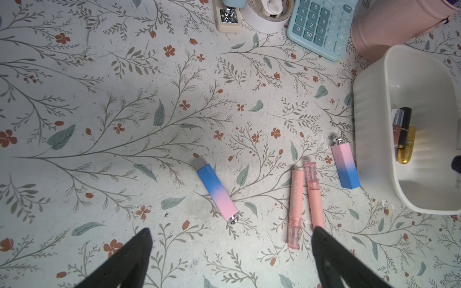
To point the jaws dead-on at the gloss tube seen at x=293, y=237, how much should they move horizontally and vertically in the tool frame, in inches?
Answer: right 3.5 inches and down 4.9 inches
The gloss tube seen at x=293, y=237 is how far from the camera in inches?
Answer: 9.0 inches
